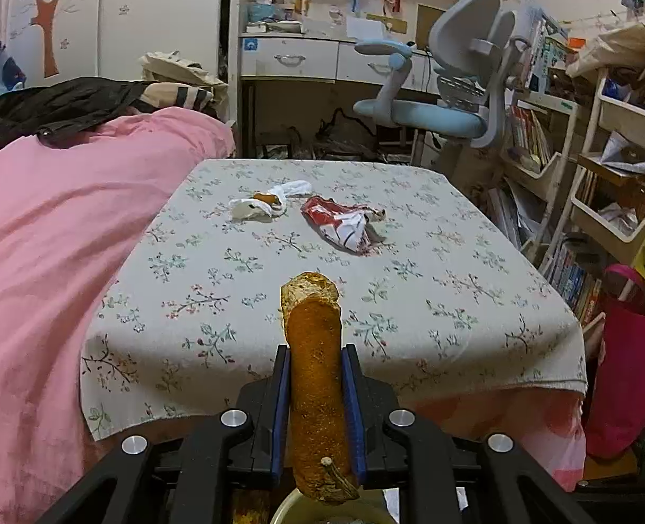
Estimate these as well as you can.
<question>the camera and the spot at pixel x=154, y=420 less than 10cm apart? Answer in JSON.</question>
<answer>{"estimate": false}</answer>
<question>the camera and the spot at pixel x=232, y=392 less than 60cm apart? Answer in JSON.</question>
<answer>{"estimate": true}</answer>
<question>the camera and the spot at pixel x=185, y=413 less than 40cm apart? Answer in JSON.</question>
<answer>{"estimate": true}</answer>
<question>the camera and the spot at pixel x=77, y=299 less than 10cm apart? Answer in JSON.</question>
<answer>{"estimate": false}</answer>
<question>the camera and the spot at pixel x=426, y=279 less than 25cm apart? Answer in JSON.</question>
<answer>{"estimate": false}</answer>
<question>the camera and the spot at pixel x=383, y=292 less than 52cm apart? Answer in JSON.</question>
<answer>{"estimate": true}</answer>
